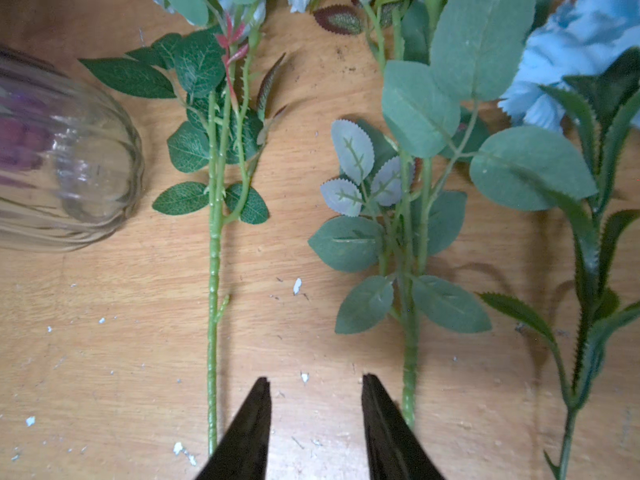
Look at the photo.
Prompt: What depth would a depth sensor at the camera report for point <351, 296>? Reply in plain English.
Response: 5.2 in or so.

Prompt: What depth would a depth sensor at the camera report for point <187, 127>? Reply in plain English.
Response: 6.7 in or so.

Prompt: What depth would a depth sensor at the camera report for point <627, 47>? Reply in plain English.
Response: 3.8 in or so.

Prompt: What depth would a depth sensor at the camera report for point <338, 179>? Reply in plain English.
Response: 5.8 in or so.

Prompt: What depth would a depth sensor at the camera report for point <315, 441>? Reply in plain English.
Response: 5.4 in or so.

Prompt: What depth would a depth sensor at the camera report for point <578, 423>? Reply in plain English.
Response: 4.6 in or so.

